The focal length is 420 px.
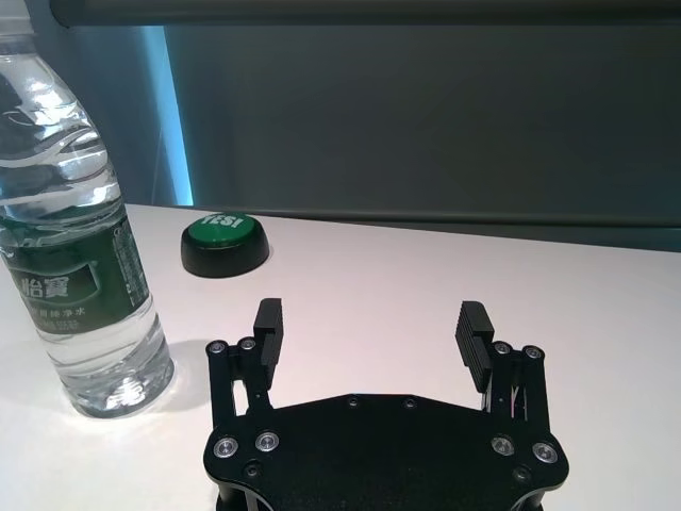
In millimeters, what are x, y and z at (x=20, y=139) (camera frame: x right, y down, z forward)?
(-141, -52, 181)

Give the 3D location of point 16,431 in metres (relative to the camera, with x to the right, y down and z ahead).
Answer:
(-0.195, 0.103, 0.249)

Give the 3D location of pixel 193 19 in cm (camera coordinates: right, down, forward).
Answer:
(-22.9, -36.7, 63.5)

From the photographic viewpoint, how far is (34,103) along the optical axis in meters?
0.183

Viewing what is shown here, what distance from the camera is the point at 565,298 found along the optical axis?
1.188 ft

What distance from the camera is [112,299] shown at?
8.94 inches

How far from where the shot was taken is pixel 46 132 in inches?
7.31

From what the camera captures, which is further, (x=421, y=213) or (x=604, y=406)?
(x=421, y=213)

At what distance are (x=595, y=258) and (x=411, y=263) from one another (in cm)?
18.8

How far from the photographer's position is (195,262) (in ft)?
1.249

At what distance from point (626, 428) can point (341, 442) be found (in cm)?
23.4

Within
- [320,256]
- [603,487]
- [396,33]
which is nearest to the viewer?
[603,487]

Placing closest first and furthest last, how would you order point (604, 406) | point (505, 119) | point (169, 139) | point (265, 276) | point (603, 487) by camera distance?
point (603, 487)
point (604, 406)
point (265, 276)
point (505, 119)
point (169, 139)

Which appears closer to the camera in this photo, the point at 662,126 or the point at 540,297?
the point at 540,297

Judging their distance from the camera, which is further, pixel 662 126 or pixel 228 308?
pixel 662 126

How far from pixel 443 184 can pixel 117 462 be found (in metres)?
0.864

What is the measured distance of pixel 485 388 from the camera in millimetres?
141

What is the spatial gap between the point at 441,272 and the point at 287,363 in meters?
0.179

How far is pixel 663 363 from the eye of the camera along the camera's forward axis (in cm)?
29.5

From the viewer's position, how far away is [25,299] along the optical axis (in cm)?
21.9

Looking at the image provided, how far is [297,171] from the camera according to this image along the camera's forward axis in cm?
98.6

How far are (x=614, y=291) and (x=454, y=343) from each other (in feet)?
0.562

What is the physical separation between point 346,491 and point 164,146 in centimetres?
104.0
